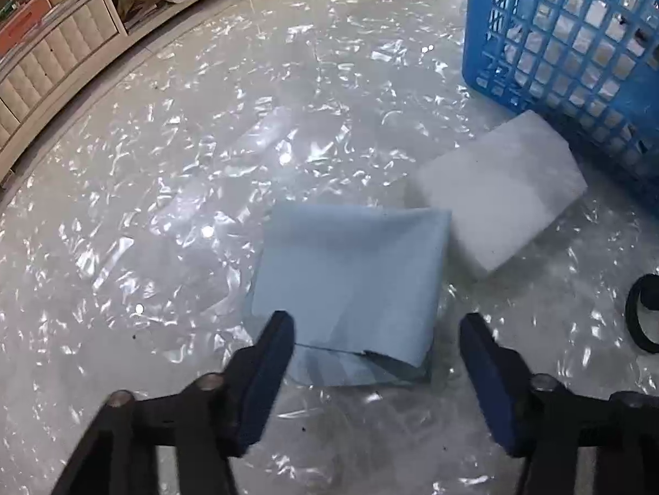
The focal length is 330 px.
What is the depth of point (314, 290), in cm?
14.2
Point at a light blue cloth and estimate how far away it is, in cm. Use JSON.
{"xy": [356, 275], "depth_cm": 13.8}
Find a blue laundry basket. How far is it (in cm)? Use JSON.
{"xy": [587, 33], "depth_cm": 10.7}
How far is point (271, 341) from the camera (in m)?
0.093
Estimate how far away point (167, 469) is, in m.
0.099
